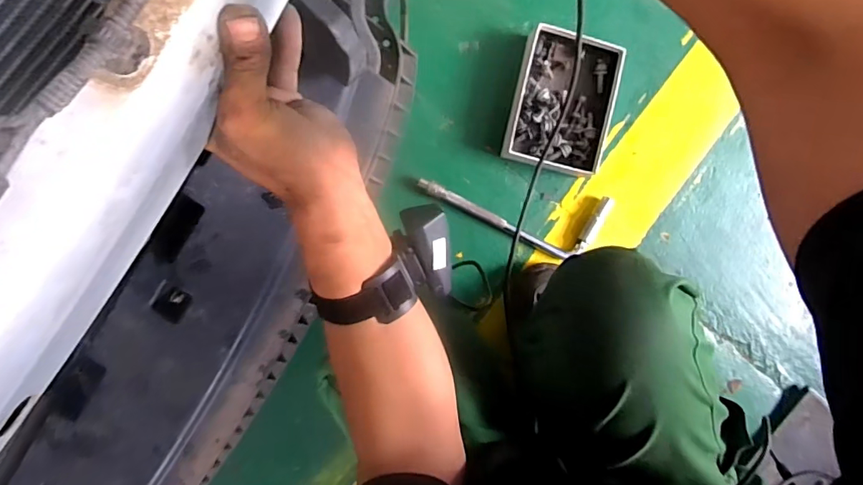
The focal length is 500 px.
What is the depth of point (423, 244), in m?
0.363
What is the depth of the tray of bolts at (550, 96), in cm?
74.7
